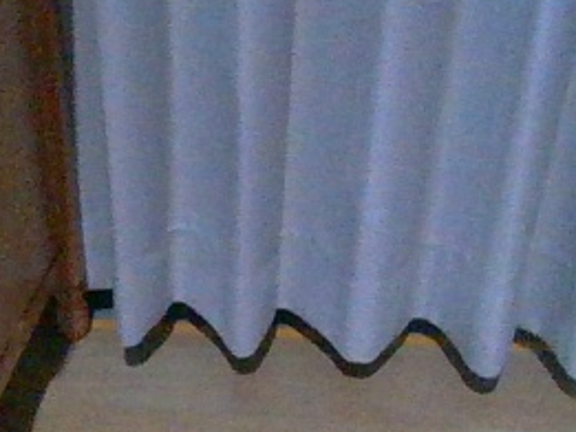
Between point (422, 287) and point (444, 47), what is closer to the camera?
point (444, 47)

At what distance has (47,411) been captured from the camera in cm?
93.9

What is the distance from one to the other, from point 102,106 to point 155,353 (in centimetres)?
33.3

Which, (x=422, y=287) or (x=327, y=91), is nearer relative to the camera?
(x=327, y=91)

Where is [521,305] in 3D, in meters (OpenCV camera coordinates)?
(0.253, 0.098, 0.966)

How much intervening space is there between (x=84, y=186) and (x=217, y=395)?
0.27m

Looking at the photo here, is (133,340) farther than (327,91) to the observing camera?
Yes

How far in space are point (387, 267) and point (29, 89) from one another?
1.267 ft

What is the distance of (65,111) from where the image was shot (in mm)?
875

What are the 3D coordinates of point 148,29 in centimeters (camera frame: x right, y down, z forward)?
(-12.5, -16.6, 79.9)

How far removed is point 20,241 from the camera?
792 mm

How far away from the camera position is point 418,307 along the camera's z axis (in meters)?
0.95

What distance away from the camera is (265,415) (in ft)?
3.09

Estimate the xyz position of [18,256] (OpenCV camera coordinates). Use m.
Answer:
(-0.245, 0.037, 0.785)

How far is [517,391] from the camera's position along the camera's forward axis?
0.99 meters

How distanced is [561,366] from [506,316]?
135 mm

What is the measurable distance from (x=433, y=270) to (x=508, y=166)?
0.492 feet

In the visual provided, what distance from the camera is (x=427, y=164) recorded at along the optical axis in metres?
0.86

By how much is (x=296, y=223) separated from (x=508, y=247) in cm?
20.7

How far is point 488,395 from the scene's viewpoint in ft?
3.22

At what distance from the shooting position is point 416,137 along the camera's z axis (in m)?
0.84
